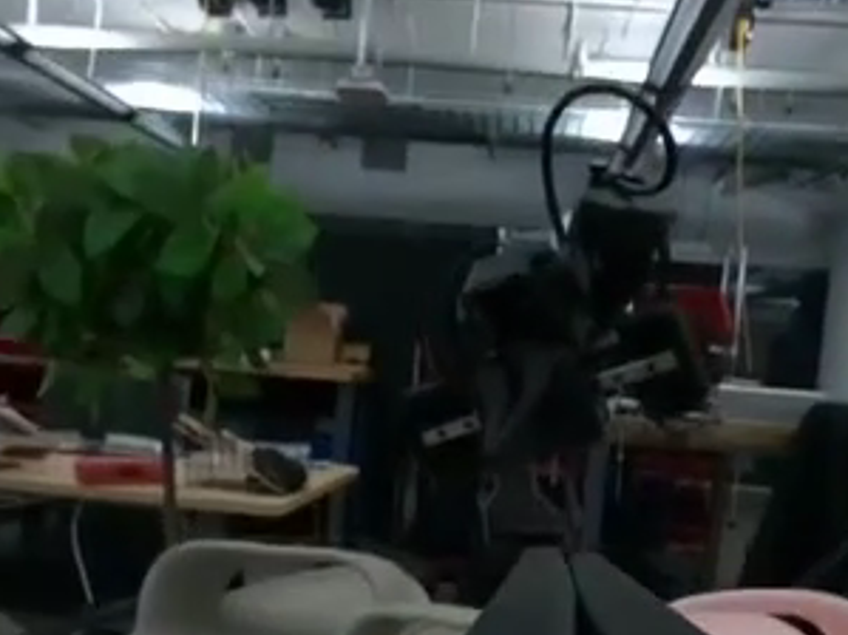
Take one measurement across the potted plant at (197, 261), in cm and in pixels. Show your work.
True size ≈ 19.1 cm
Endpoints: (51, 378), (283, 193)
Size in pixels = √((283 − 51)² + (378 − 193)²) = 297 px
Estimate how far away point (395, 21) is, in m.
4.184
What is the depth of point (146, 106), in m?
4.653
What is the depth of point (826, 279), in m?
4.614
